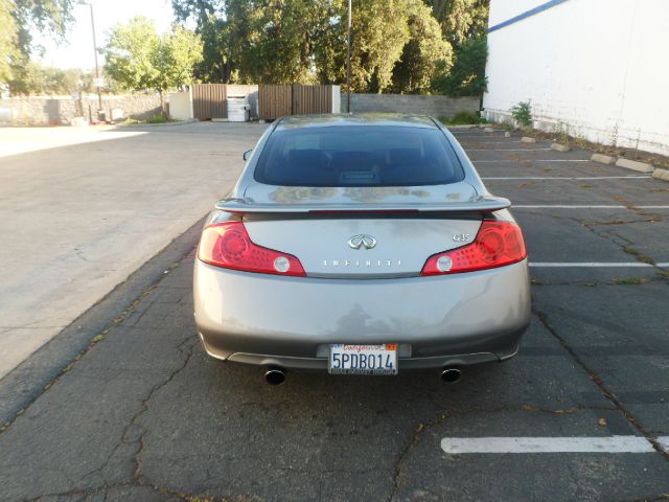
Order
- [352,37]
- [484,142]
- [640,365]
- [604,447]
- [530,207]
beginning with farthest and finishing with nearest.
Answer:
1. [352,37]
2. [484,142]
3. [530,207]
4. [640,365]
5. [604,447]

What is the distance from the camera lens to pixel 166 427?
300cm

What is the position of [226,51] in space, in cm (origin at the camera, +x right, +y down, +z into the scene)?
(-775, -1427, 4084)

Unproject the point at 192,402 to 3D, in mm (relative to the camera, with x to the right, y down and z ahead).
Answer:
(-810, 863, 3258)

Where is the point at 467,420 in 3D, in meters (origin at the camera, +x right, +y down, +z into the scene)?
(0.72, 0.92, 3.07)

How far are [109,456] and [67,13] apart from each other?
175 feet

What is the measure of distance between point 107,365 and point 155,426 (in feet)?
2.88

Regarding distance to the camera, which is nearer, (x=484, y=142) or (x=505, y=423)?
(x=505, y=423)

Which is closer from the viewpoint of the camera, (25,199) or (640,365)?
(640,365)

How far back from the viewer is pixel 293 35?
36.8m

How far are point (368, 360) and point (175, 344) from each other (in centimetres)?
179

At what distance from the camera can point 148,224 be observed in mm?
7734

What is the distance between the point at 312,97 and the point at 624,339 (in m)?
31.9

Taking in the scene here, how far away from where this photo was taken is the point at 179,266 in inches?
232

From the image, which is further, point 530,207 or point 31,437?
point 530,207

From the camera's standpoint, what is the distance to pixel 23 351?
12.8 feet

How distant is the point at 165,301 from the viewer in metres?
4.85

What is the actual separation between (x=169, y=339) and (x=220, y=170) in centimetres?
942

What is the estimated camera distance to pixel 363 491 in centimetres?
251

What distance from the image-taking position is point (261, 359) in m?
2.88

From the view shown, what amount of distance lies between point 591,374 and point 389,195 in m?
1.75

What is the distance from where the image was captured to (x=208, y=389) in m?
3.40

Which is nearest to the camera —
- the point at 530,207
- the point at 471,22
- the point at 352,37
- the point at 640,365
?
the point at 640,365
